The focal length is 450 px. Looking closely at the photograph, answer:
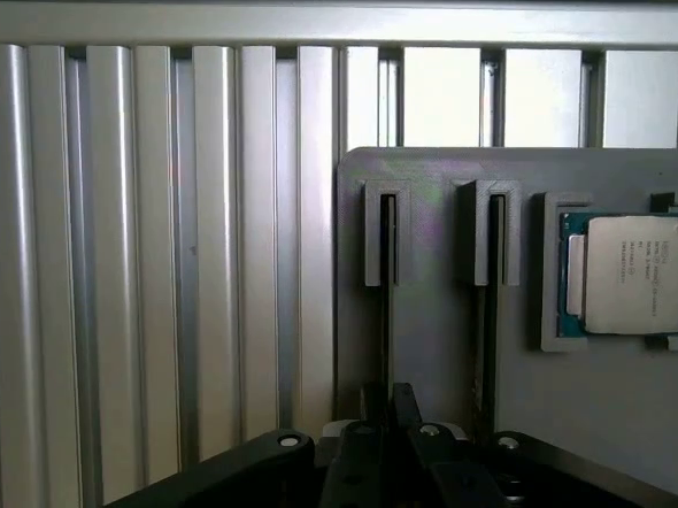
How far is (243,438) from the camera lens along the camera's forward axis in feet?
0.590

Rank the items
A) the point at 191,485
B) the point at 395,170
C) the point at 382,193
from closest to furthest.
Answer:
the point at 191,485
the point at 382,193
the point at 395,170

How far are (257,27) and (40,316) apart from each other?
14.1 centimetres

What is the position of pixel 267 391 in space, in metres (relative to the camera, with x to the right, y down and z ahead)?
(-0.029, 0.055, 0.179)

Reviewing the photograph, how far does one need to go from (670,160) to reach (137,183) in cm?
20.5

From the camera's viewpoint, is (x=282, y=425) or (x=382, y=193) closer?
(x=382, y=193)

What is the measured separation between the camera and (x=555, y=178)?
16.9 cm

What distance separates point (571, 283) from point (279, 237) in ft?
0.358

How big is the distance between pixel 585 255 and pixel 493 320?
41 millimetres

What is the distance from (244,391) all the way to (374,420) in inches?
3.03

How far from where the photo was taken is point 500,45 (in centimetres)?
17.6

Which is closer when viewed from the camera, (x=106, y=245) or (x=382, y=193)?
(x=382, y=193)

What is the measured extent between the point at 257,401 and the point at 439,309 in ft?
0.264

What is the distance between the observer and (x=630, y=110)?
17.6 centimetres

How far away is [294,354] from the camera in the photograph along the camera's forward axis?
0.590ft

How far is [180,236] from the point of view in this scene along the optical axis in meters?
0.180

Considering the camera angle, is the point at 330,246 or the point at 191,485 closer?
the point at 191,485

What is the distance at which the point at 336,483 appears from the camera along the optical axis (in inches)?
3.29

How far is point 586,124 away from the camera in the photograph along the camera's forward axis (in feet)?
0.590

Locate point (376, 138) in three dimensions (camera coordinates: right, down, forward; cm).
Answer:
(1.5, -4.5, 17.7)

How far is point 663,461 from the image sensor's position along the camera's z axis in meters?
0.172

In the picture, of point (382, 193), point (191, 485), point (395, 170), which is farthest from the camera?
point (395, 170)

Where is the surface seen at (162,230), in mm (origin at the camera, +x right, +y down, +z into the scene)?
(-69, -9, 178)
